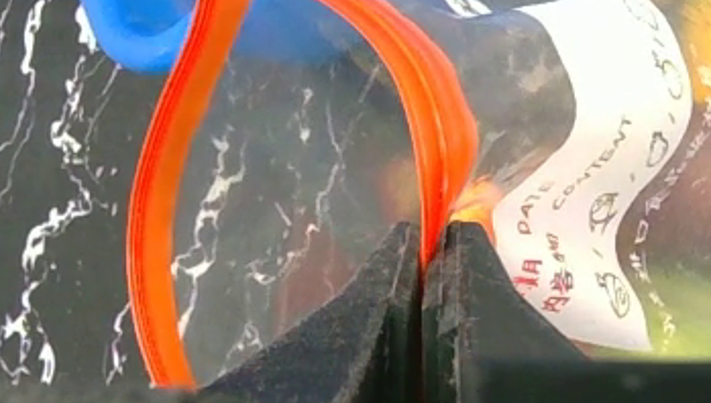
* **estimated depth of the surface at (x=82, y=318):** 55.8 centimeters
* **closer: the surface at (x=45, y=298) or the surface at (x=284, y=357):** The surface at (x=284, y=357)
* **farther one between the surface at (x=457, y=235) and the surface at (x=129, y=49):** The surface at (x=129, y=49)
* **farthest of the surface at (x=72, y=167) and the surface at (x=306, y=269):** The surface at (x=72, y=167)
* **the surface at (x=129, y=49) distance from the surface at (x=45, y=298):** 24.1 centimeters
